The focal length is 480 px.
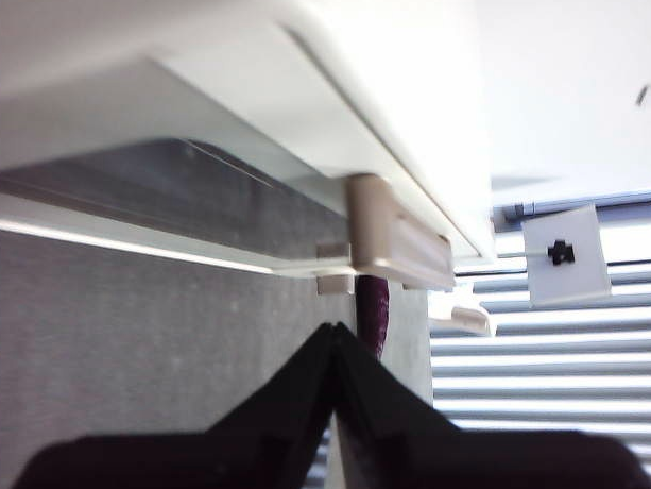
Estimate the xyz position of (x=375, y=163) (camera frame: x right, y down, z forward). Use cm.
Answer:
(1.4, -2.2, 13.1)

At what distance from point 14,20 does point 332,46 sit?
49mm

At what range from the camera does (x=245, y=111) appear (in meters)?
0.097

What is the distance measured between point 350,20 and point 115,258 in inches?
9.84

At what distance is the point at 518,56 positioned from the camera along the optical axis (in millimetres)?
787

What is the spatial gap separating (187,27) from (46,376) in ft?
0.771

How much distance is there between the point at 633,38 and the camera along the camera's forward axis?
740 mm

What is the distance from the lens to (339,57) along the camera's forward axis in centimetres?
8.2

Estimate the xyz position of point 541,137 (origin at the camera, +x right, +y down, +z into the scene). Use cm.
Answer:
(50.6, -25.1, 113.0)

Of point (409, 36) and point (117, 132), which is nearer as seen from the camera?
point (117, 132)

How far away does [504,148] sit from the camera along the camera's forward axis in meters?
1.196

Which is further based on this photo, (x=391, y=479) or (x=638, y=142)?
(x=638, y=142)

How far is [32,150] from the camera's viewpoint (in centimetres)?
11.8

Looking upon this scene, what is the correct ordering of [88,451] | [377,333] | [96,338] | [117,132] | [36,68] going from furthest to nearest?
[377,333] → [96,338] → [117,132] → [36,68] → [88,451]

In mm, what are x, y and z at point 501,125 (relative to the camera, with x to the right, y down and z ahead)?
(389, -262, 1061)

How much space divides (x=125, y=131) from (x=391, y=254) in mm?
79

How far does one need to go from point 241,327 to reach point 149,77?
344mm

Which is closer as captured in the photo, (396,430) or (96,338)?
(396,430)

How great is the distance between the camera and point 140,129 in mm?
105

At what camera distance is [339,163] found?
0.422 feet

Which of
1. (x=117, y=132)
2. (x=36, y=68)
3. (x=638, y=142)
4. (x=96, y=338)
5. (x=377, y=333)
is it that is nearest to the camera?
(x=36, y=68)

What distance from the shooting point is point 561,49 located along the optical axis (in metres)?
0.768

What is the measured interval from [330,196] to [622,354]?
2.295 m
